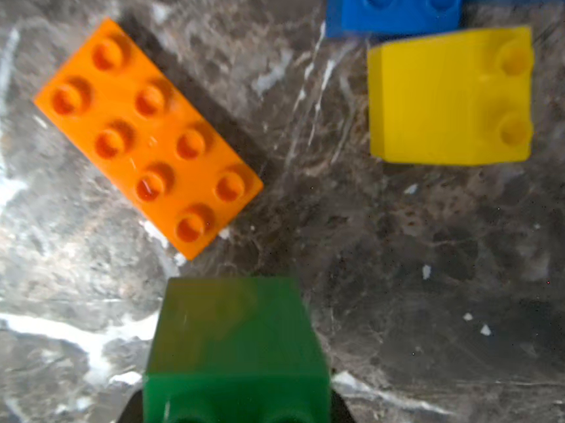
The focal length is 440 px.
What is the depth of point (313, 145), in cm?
14.1
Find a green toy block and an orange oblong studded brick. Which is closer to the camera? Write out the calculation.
Green toy block: pixel (238, 397), depth ≈ 7.4 cm
Orange oblong studded brick: pixel (112, 102), depth ≈ 12.7 cm
Compare the depths: 7.4 < 12.7
Closer: green toy block
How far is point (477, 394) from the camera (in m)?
0.155
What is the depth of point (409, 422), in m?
0.155
